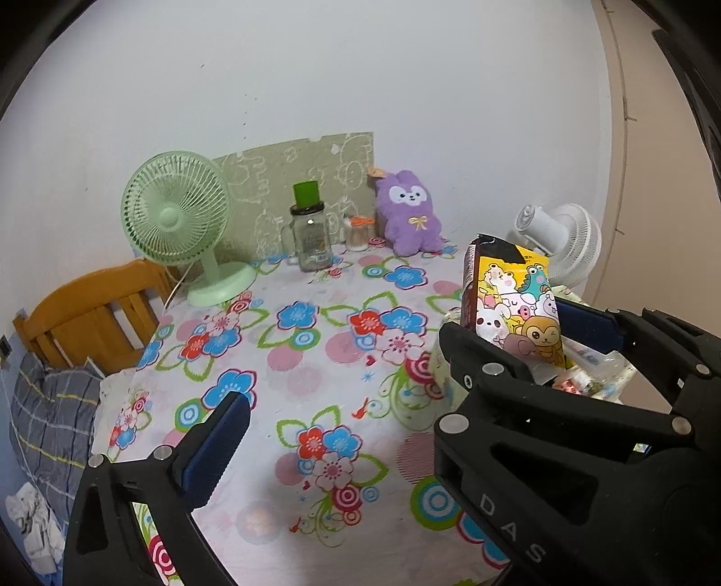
Q: For this image, is the camera closer to the point at [127, 280] or not, when compared with the point at [224, 424]?
A: no
Q: Which is farther out, the point at [167, 313] or the point at [557, 223]?
A: It would be the point at [557, 223].
Q: As seen in the photo, which lies farther from the camera: the point at [312, 519] or the point at [429, 235]?
A: The point at [429, 235].
Q: Let me know the depth of the point at [385, 244].
A: About 66.7 centimeters.
Q: Not the pixel distance, the real one: how far is the point at [312, 519] from the point at [224, 424]?
A: I'd say 18.2 centimeters.
